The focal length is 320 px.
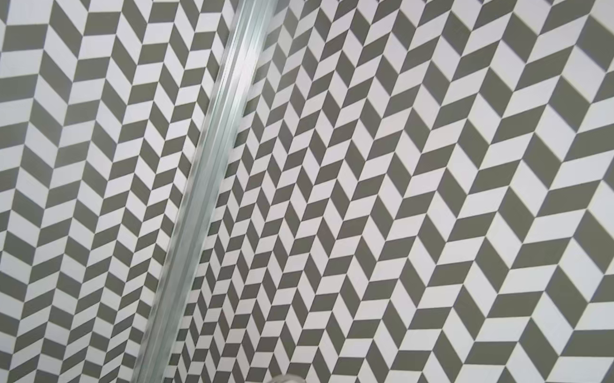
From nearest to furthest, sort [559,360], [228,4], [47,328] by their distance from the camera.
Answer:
[559,360]
[47,328]
[228,4]

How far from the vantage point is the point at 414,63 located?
312 millimetres

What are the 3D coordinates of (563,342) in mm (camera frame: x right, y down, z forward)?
(170, 95, 221)

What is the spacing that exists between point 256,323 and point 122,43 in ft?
0.99

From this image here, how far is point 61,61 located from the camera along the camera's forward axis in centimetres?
27.0

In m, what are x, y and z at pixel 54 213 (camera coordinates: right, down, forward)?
(-0.248, 0.020, 0.290)

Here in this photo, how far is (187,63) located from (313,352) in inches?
12.75

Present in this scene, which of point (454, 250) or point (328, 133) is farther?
point (328, 133)

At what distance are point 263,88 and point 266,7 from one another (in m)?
0.09

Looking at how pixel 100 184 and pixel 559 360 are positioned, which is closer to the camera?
pixel 559 360

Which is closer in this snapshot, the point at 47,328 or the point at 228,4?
the point at 47,328

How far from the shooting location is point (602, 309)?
0.702 ft

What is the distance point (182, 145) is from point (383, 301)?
0.28 m

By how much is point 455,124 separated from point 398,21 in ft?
0.37

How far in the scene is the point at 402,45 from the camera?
32.2 cm

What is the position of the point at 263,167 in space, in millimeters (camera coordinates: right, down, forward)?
(-53, -25, 384)

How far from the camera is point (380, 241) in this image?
0.30 metres

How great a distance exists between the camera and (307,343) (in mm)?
321

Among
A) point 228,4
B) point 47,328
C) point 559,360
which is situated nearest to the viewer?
point 559,360

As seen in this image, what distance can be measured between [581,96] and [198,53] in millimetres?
345

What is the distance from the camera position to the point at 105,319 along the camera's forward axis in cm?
35.9

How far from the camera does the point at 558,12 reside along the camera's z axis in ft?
0.85

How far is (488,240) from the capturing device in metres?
0.25
